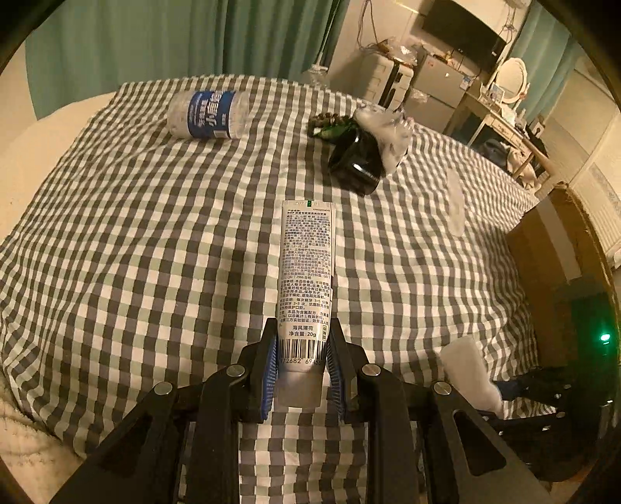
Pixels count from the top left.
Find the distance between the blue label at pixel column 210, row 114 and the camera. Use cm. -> Around 20.1 centimetres.
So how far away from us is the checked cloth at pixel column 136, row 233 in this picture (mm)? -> Approximately 170 millimetres.
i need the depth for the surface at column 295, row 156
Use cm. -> 24.9 centimetres or so.
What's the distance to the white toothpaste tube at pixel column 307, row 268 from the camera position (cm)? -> 11.4 centimetres from the camera.
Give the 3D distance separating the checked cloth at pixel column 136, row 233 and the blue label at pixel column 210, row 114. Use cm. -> Estimated: 14.2 centimetres.
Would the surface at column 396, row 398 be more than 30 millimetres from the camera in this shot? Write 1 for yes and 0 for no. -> 1
